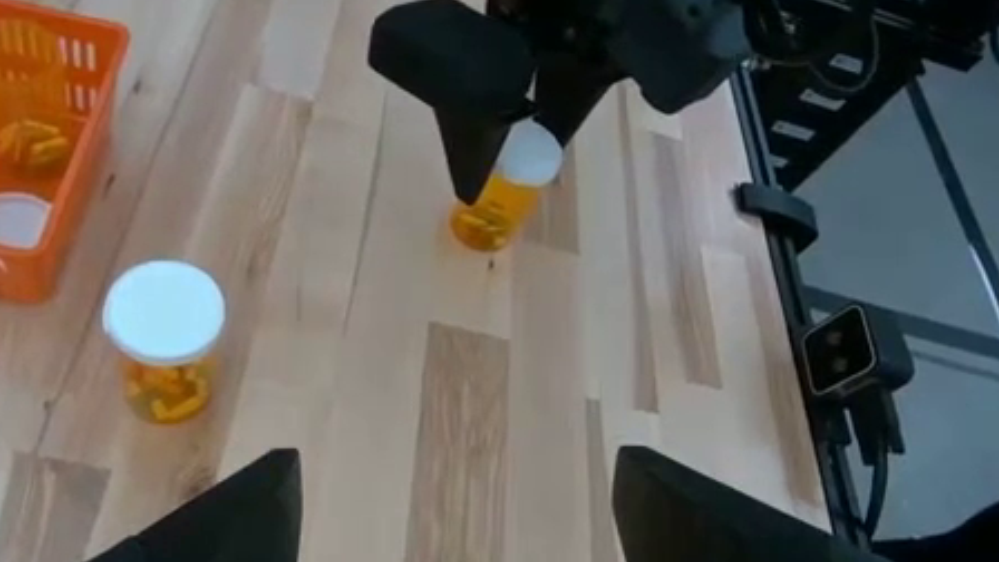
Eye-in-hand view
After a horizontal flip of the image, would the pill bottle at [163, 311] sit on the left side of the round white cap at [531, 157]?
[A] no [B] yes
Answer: [A] no
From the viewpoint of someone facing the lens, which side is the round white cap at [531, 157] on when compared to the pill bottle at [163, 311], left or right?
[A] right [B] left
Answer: [B] left
